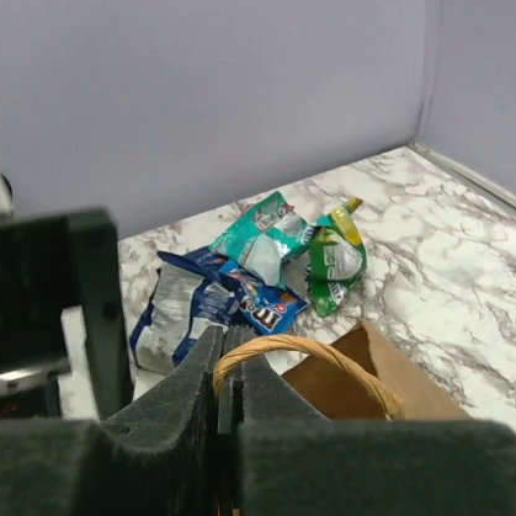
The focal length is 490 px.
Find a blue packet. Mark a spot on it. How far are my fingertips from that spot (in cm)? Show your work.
Where the fingertips would meet: at (227, 334), depth ≈ 14.9 cm
Blue packet: at (270, 309), depth ≈ 59.2 cm
Forward = object depth - fingertip depth = 59.2 - 14.9 = 44.3 cm
Right of the fingertips ≈ 3.2 cm
Down from the fingertips ≈ 2.5 cm
Distance = √(forward² + right² + down²) = √(44.3² + 3.2² + 2.5²) = 44.5 cm
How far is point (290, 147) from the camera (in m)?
0.872
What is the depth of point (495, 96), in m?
0.748
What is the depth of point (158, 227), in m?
0.828
